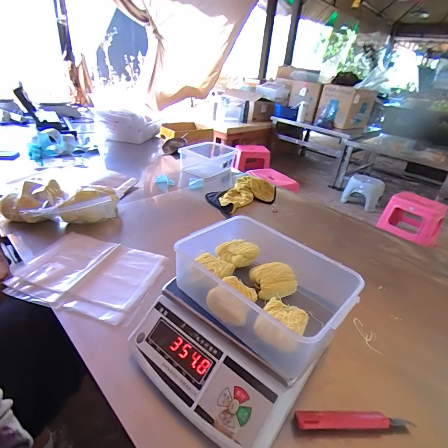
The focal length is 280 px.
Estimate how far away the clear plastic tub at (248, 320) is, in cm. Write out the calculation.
Endpoints: (188, 236), (322, 352)
Physical size ≈ 31.2 cm
Size in the image = √((322 − 188)² + (352 − 236)²) = 177 px
Depth = focal length × physical size ÷ size in the image = 280 × 31.2 ÷ 177 = 49.4 cm
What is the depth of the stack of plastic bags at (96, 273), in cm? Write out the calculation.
Endpoints: (13, 269), (139, 304)
Physical size ≈ 30.8 cm
Size in the image = √((139 − 13)² + (304 − 269)²) = 131 px
Depth = focal length × physical size ÷ size in the image = 280 × 30.8 ÷ 131 = 65.8 cm
